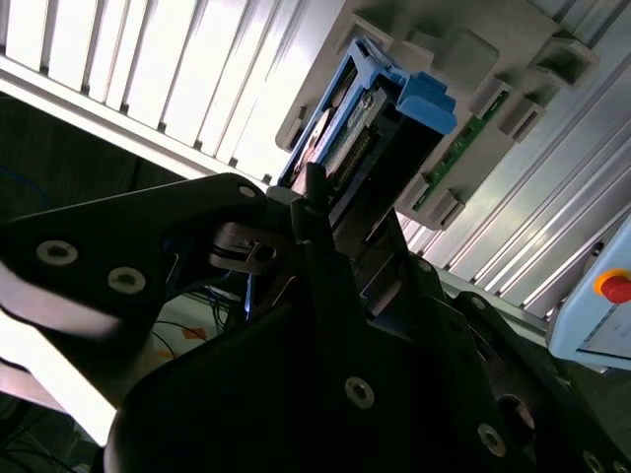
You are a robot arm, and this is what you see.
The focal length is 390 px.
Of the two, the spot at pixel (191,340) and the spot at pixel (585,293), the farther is the spot at pixel (191,340).
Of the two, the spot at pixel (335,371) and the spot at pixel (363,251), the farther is the spot at pixel (363,251).
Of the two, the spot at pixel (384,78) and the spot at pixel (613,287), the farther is the spot at pixel (613,287).
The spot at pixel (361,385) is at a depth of 2.7 inches.
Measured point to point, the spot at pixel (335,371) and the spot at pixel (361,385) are 0.2 inches apart.
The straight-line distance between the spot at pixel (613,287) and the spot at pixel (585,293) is 1.1 inches.
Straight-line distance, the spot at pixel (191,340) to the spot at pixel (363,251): 56.6 inches.
